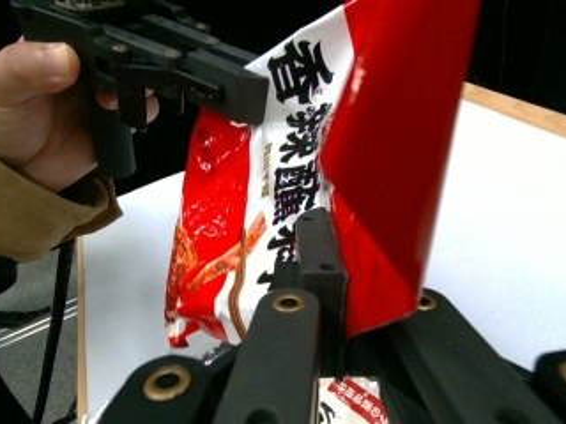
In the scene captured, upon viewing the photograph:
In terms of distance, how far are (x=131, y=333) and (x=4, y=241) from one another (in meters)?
0.113

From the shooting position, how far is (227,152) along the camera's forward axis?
196 millimetres

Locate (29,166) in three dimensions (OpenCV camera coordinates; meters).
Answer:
(-0.162, -0.029, 0.251)

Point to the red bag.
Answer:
[338,159]

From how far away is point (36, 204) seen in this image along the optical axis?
0.257 meters

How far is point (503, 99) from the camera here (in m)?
0.515

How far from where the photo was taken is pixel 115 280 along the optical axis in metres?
0.366

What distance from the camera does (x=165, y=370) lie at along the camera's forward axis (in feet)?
0.190

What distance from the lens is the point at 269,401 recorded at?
0.162 ft

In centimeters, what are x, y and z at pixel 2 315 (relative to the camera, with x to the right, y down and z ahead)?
(-93.8, 34.7, 131.3)

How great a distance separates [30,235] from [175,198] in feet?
0.623

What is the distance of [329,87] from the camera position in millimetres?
164

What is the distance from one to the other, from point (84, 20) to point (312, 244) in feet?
0.560

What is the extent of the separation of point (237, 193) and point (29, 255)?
0.646ft

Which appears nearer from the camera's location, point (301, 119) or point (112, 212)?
point (301, 119)

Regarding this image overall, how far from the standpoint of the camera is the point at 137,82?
7.30 inches

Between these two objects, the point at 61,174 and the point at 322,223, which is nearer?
the point at 322,223

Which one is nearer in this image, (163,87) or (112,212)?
(163,87)
